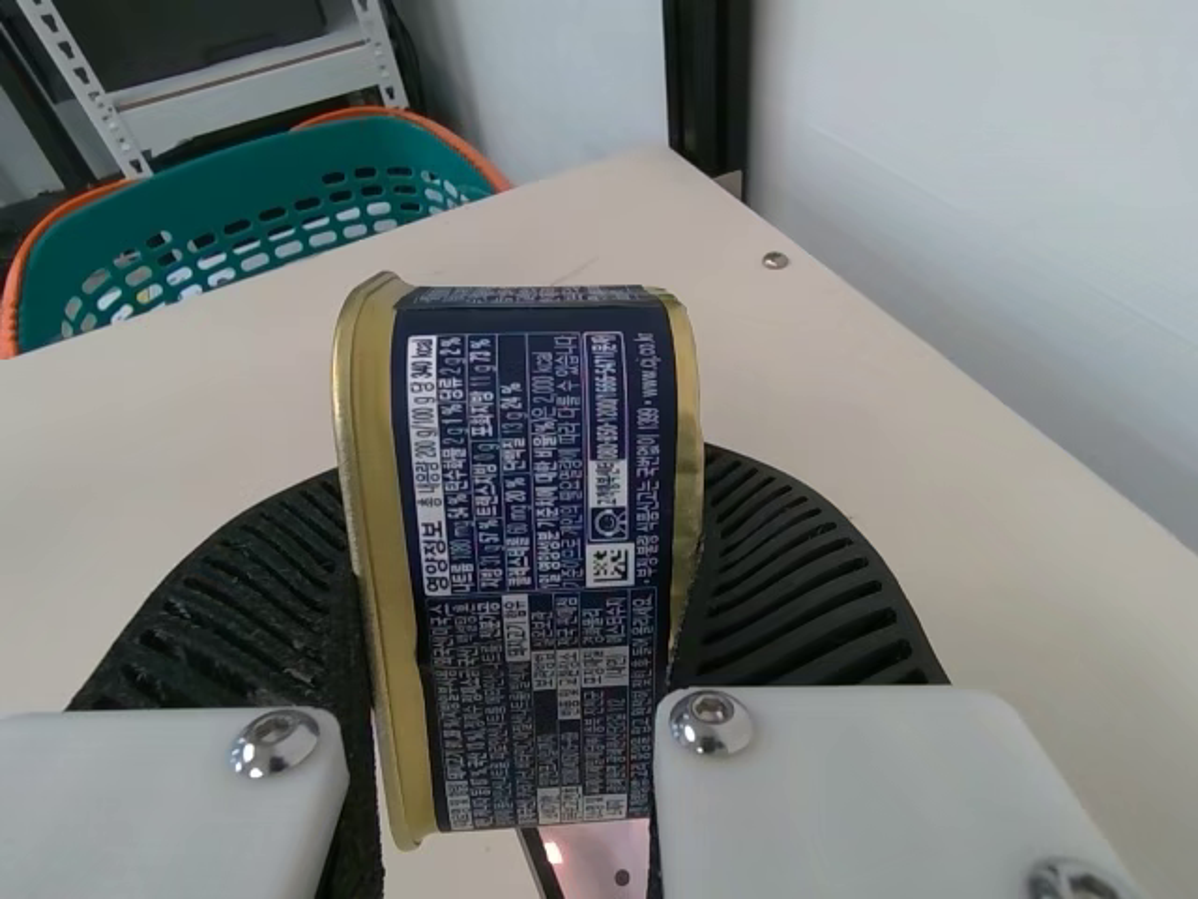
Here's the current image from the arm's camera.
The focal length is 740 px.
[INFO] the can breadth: 4 centimetres.
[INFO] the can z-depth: 10 centimetres.
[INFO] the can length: 8 centimetres.
